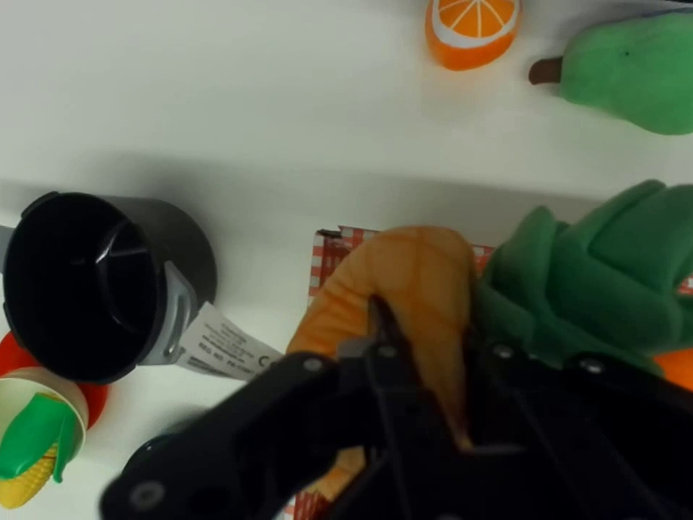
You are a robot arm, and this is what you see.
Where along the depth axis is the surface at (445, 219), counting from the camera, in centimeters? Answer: Close to 35.9 cm.
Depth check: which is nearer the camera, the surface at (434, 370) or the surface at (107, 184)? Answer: The surface at (434, 370) is the nearer one.
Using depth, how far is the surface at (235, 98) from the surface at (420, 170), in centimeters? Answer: Best guess: 14.0 cm.
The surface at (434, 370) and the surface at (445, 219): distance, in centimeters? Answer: Approximately 23.1 cm.
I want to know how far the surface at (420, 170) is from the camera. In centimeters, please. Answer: It's roughly 35.9 cm from the lens.
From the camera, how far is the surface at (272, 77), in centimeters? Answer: The surface at (272, 77) sits about 36.7 cm away.
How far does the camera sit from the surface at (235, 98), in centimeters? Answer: It's about 37.1 cm away.
